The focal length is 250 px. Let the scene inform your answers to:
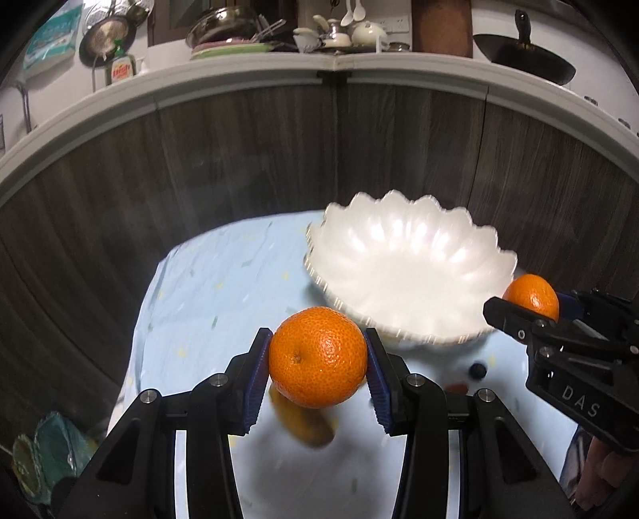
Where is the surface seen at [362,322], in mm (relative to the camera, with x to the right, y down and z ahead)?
(41, 46, 213)

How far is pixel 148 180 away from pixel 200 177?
110 mm

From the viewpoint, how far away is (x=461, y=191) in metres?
0.438

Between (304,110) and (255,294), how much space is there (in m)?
0.462

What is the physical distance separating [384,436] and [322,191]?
2.096 feet

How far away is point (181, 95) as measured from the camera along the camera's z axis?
1.014 ft

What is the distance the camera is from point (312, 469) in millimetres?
160

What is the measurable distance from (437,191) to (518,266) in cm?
25.2

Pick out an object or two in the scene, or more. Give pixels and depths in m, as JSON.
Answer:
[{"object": "orange mandarin", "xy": [318, 355], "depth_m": 0.092}, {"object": "white scalloped bowl", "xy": [407, 272], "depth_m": 0.340}, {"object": "cluttered kitchen counter", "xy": [320, 64], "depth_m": 0.432}]

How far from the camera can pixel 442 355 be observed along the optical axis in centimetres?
23.8

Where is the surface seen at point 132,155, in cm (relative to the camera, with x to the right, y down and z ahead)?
(-32.6, -20.4, 30.7)

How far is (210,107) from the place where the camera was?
36.1cm

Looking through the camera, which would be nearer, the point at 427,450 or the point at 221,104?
the point at 427,450

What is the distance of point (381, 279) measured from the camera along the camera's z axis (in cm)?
33.2

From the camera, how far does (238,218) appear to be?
54.3cm

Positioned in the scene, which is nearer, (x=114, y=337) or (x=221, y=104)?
(x=221, y=104)

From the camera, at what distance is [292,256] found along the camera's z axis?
0.381 metres

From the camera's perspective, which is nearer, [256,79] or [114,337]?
[256,79]
